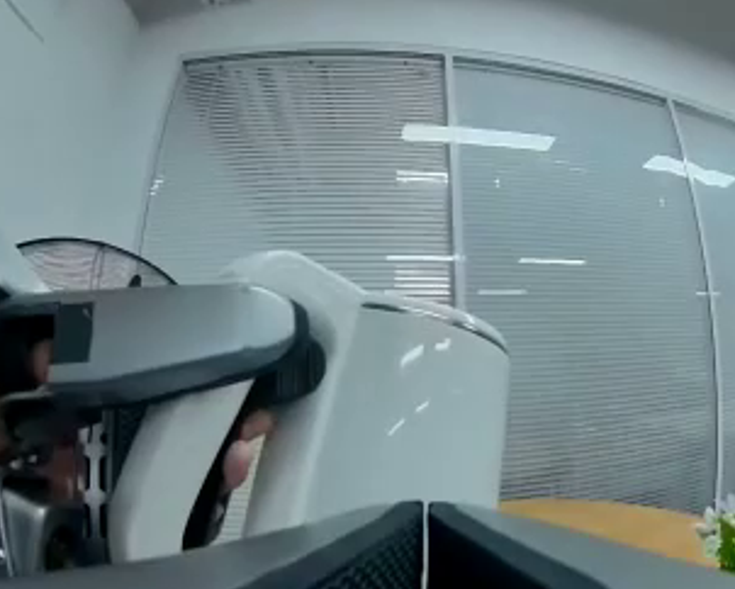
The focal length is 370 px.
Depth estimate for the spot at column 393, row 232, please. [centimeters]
approximately 113.6 centimeters
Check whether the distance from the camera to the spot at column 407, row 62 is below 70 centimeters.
no
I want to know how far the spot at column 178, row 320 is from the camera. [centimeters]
approximately 10.1 centimeters
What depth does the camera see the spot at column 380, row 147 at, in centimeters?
approximately 119.0 centimeters
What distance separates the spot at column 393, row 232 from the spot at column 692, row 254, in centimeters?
approximately 119.1 centimeters
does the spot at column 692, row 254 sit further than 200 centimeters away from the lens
no
